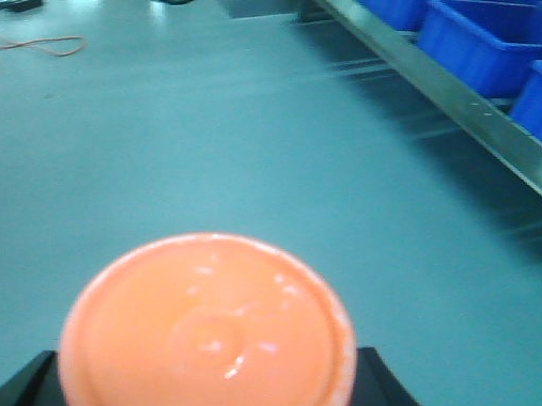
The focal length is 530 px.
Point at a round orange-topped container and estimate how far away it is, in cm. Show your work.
Location: (206, 322)
Endpoints: (59, 372), (355, 372)
Size in pixels = 355 - 59 = 296 px
Physical size ~ 5.1 cm
Distance = focal length * physical size / size in pixels = 530 * 5.1 / 296 = 9.1 cm
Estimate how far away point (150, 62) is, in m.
2.495
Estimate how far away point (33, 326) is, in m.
1.379
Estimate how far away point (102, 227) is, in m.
1.654
